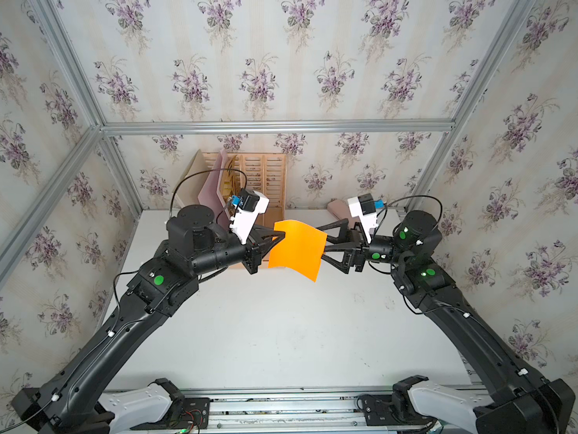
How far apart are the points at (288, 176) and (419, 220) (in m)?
0.694
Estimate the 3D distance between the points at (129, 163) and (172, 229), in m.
0.839
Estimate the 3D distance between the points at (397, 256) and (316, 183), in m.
0.676
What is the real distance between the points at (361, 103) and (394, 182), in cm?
39.4
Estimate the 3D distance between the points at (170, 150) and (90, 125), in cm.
25.7
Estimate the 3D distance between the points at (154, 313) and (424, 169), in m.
1.126
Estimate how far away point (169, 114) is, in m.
0.960
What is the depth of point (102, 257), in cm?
100.3
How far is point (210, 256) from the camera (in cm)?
48.5
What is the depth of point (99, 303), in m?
0.976
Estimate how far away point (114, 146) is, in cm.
100.9
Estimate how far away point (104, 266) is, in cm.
101.7
